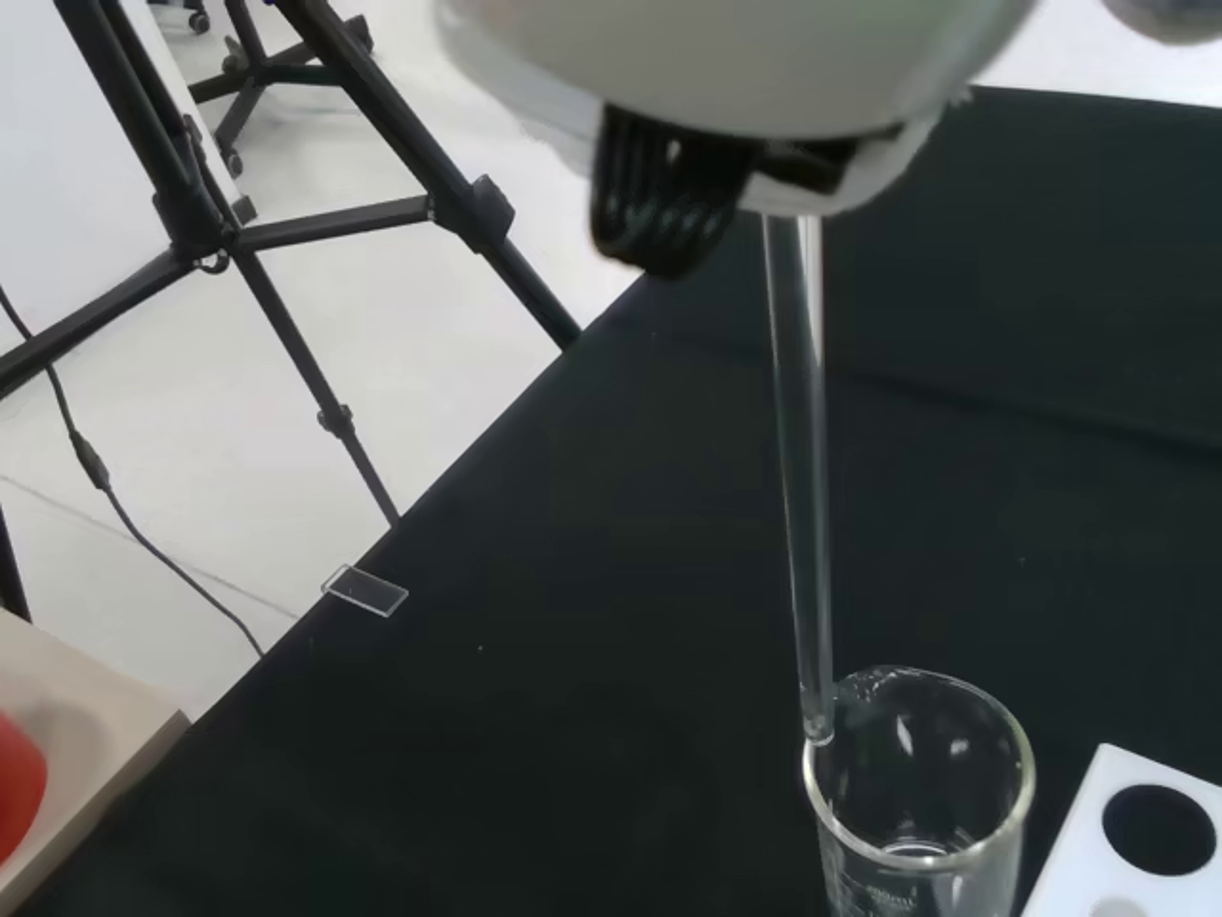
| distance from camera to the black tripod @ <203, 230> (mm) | 737 |
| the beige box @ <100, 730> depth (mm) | 556 |
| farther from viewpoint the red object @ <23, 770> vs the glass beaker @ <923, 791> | red object |
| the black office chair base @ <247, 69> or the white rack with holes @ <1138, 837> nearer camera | white rack with holes |
